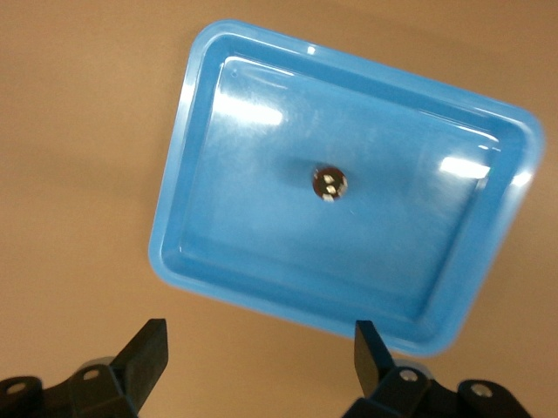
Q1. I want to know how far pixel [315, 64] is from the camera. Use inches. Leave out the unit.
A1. 11.7

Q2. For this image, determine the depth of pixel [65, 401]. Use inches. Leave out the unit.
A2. 4.0

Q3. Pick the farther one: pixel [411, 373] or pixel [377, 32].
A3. pixel [377, 32]

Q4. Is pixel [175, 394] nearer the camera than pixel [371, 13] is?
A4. no

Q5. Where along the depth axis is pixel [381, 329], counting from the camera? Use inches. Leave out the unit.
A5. 14.3

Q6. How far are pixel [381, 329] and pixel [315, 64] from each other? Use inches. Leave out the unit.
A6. 10.9

